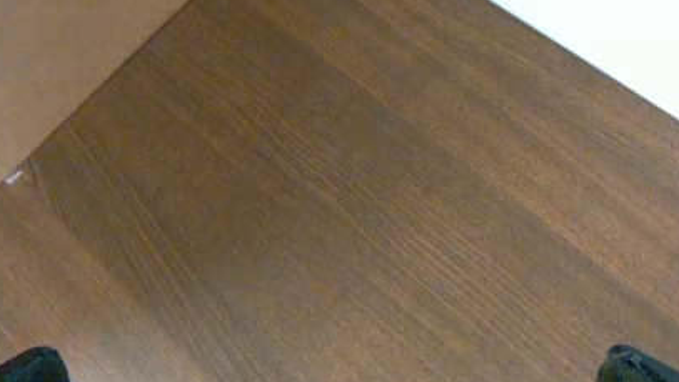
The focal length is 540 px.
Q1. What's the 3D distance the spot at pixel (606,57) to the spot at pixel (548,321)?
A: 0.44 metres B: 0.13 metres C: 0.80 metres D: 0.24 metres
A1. D

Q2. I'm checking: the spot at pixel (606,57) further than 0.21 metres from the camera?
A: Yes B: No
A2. A

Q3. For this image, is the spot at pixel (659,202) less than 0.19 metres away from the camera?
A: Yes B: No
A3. B

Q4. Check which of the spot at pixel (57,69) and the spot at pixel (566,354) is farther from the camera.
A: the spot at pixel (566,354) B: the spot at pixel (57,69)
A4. B

